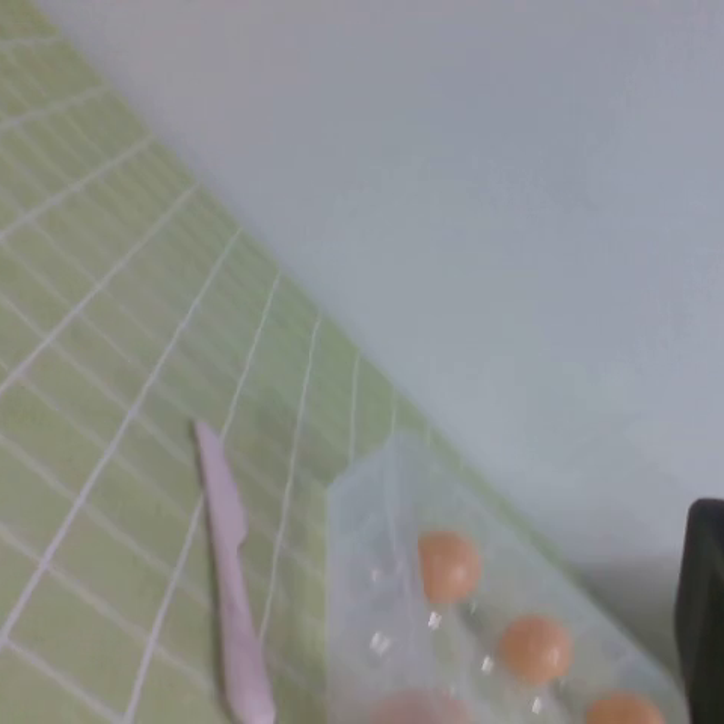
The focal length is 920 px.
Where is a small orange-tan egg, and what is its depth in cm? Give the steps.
Pixel: (536, 641)
Edges: (511, 624), (561, 674)
Span in the image = sqrt((561 - 511)^2 + (674 - 624)^2) = 71 px
True span: about 4.1 cm
Distance = focal length * true span / span in the image = 920 * 4.1 / 71 = 53.1 cm
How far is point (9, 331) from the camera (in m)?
0.382
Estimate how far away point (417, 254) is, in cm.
75.3
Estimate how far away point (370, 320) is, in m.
0.777
